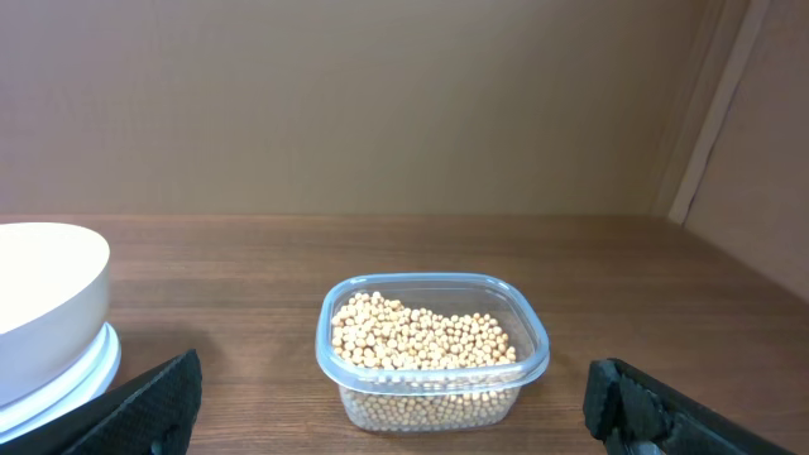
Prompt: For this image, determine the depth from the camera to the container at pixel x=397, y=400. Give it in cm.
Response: 26.3 centimeters

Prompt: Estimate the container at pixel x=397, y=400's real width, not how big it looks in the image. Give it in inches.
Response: 6.1 inches

